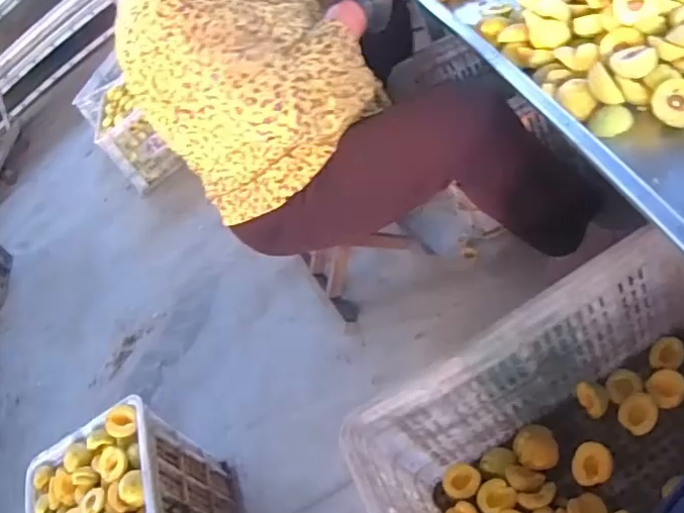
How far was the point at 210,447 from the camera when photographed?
1.248 metres

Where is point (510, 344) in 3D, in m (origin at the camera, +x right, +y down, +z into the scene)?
(0.216, 0.114, 0.777)

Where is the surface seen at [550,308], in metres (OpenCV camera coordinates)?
(0.268, 0.069, 0.769)

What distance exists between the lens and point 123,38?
831mm

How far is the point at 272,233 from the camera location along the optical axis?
104.9cm

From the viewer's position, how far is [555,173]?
874mm

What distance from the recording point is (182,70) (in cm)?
80.9

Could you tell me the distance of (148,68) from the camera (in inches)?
32.63

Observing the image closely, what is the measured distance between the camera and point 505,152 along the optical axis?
0.858 m

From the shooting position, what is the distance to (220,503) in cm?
105.6

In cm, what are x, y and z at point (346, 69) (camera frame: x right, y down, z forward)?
(-0.2, -26.5, 86.7)

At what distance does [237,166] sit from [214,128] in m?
0.089

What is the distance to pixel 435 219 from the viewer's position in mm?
1301
